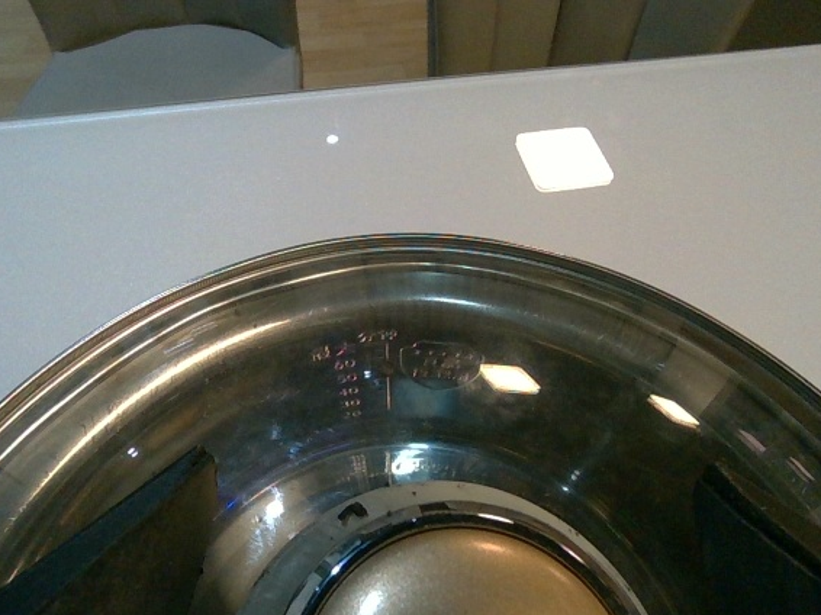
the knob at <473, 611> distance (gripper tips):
2.8 cm
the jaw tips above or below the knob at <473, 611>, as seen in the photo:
above
